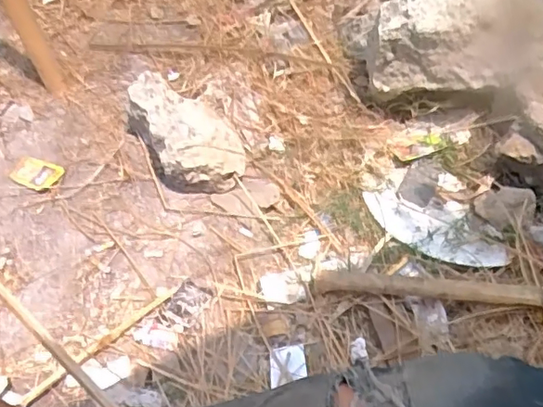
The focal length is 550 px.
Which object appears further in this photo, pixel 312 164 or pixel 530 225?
pixel 312 164

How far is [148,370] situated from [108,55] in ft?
2.719

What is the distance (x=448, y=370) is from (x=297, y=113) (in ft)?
2.578

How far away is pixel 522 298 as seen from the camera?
2.667 feet

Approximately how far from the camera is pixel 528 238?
88.4 cm

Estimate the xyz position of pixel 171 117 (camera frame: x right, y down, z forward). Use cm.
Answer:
(-19.7, -16.9, 108.8)

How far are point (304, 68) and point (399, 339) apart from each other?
26.07 inches

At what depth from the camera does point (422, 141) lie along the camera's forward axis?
108.5 centimetres

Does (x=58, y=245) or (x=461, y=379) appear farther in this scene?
(x=58, y=245)

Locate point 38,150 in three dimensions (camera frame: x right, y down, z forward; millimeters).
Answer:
(-495, -111, 1177)

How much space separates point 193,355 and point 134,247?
0.843 feet

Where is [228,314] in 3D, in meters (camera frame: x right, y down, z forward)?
(-0.070, 0.184, 0.901)

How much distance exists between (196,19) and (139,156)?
1.420 ft

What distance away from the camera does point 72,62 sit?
130.3 centimetres

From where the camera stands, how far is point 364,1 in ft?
4.266

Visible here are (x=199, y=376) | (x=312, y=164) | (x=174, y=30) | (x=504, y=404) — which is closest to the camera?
(x=504, y=404)

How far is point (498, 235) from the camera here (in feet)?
3.016

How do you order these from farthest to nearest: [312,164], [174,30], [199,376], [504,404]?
[174,30] > [312,164] > [199,376] > [504,404]

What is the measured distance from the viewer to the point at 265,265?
0.989 m

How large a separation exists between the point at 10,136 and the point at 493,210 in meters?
0.986

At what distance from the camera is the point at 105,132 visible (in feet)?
3.913

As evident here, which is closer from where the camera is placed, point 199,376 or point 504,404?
point 504,404

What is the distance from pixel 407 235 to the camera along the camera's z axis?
3.147ft
